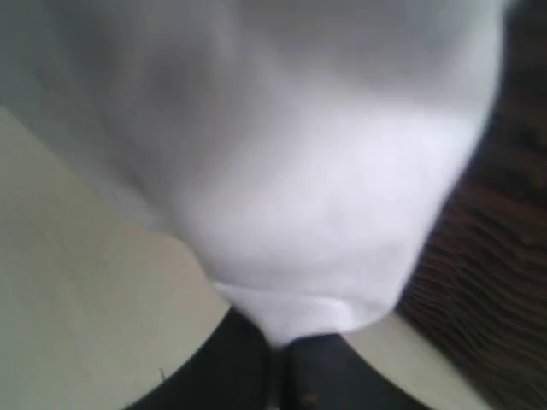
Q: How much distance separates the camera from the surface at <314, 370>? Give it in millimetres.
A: 72
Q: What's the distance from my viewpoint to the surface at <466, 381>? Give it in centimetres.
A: 26.2
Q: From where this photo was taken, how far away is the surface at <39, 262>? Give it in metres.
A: 0.414
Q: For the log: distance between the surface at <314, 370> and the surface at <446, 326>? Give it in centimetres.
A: 20.7
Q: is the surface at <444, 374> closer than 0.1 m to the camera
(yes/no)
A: No.
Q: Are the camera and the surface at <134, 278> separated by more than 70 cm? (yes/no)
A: No.
